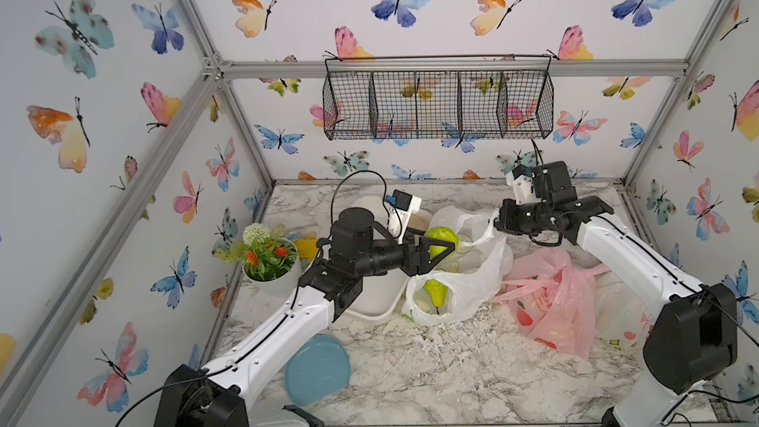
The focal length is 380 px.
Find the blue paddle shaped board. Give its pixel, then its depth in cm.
(330, 365), 86.2 cm
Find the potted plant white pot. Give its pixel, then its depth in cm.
(270, 261), 85.4 cm
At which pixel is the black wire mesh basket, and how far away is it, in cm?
(355, 99), 100.1 cm
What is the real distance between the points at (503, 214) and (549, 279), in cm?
20.5
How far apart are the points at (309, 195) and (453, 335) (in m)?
0.638
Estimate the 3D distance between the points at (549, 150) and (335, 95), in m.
0.661
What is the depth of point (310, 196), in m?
1.200
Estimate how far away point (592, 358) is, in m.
0.874
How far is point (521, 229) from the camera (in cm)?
77.5
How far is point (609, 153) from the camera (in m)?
1.190
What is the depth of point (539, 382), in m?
0.843
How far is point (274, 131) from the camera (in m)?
1.126
